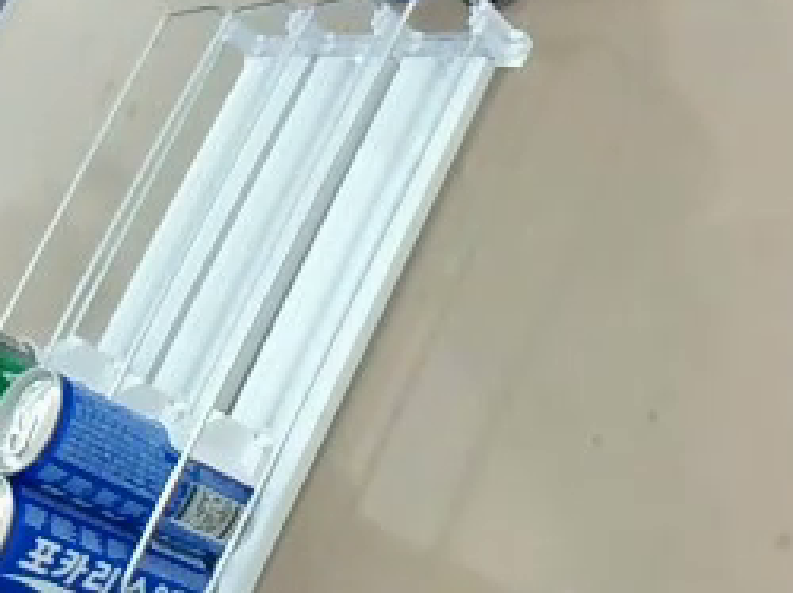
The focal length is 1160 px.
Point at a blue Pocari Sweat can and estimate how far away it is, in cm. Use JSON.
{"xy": [65, 439], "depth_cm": 49.7}
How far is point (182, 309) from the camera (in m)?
0.700
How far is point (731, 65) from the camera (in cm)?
50.5
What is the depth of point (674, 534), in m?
0.434
